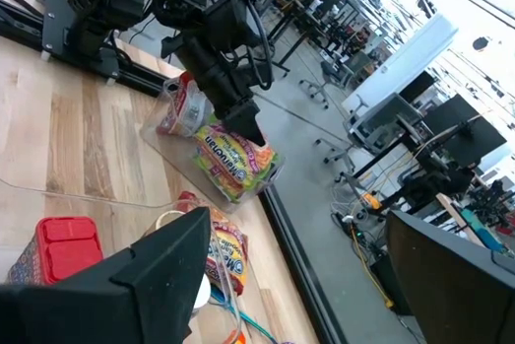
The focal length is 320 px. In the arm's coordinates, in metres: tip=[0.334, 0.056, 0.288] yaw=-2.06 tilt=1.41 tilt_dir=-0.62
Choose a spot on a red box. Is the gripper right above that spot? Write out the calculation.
Red box: at (63, 250)
Going straight down, the gripper lands: below the image
Gap right in the image ≈ -0.063 m
Gap up in the image ≈ 0.107 m
Image right, in the arm's axes = (cos(yaw), sin(yaw)) = (cos(-2.06), sin(-2.06)) = (-0.470, -0.883)
Image up, in the arm's axes = (-sin(yaw), cos(yaw)) = (0.883, -0.470)
Move = gap right × image right + gap up × image up = -0.063 × (-0.470, -0.883) + 0.107 × (0.883, -0.470) = (0.124, 0.005) m
Target = tip + move = (0.334, 0.056) + (0.124, 0.005) = (0.458, 0.061) m
Length of the move = √(0.124² + 0.005²) = 0.124 m
Lined up (within 0.02 m)? 0.124 ≥ 0.02, so no
